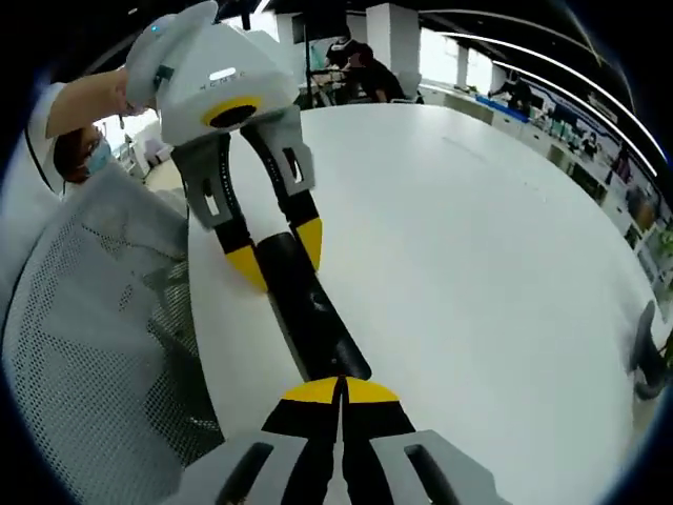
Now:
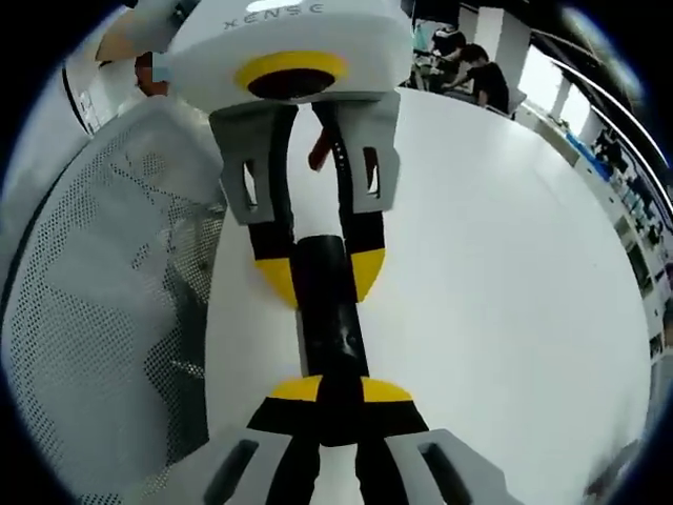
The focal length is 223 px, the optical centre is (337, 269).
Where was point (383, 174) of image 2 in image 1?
[302, 164]
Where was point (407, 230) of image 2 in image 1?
[340, 212]
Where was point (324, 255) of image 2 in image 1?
[280, 249]
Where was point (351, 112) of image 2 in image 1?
[268, 126]
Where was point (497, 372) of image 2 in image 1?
[465, 288]
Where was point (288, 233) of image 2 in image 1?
[245, 228]
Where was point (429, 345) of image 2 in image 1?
[390, 285]
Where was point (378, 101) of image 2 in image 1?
[284, 114]
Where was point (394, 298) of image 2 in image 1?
[346, 261]
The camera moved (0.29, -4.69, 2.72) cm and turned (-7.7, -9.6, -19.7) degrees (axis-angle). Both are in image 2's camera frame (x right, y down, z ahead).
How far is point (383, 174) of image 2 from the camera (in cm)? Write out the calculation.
Same point in image 1: (302, 164)
Lens distortion: too large to triangulate
Estimated depth ≈ 10.7 cm
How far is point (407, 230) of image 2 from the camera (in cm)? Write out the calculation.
Same point in image 1: (340, 212)
Lens distortion: small
With the camera's turn undone = (340, 212) rotated by (7.7, 9.6, 19.7) degrees = (404, 189)
Shift in y = 189 - 230 = -41 px
Pixels from centre = 189 - 269 = -80 px
Depth = (focal length × move down - pixels from centre × move ahead) / shift = (223 × (-4.69) - (-80) × 2.72) / (-41) = (-1045.87 - (-217.6)) / (-41) = -828.27 / (-41) = 20.2 cm
